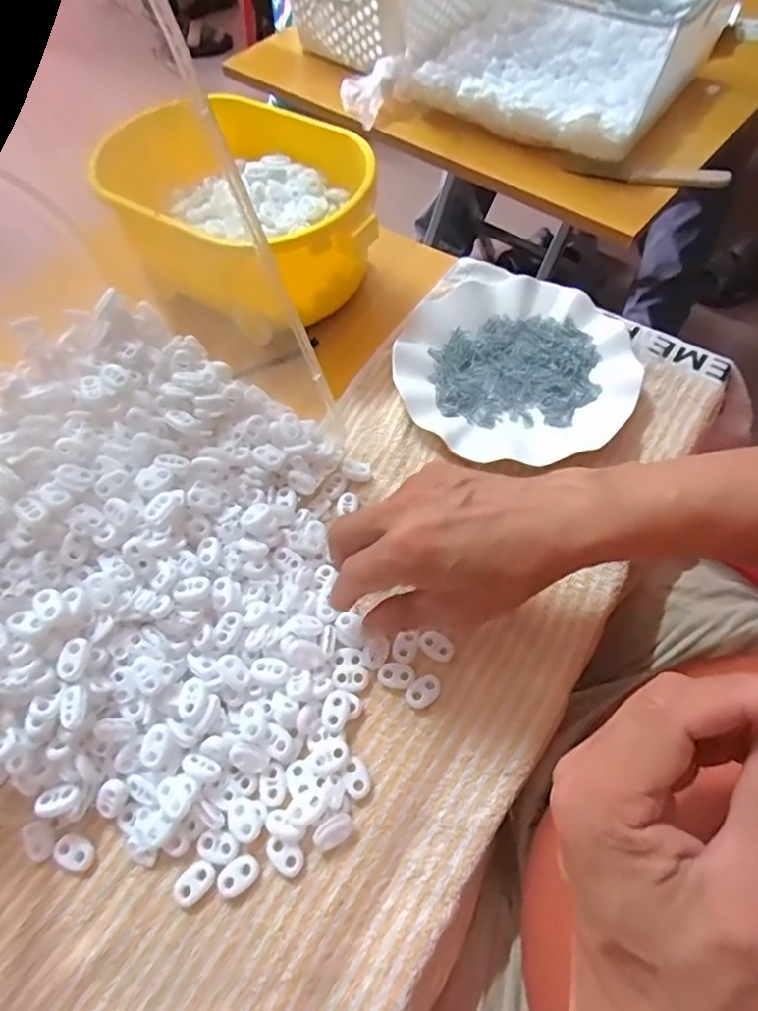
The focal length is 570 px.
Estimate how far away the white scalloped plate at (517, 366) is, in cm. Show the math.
Endpoints: (391, 364), (643, 366)
Physical size ≈ 20.2 cm
Size in pixels = sqrt((643 - 391)^2 + (366 - 364)^2) = 252 px
Distance from the camera = focal length * physical size / size in pixels = 570 * 20.2 / 252 = 45.7 cm
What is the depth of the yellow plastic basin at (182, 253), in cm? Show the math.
Endpoints: (90, 177), (376, 177)
Physical size ≈ 24.7 cm
Size in pixels = 376 - 90 = 286 px
Distance from the camera = focal length * physical size / size in pixels = 570 * 24.7 / 286 = 49.2 cm
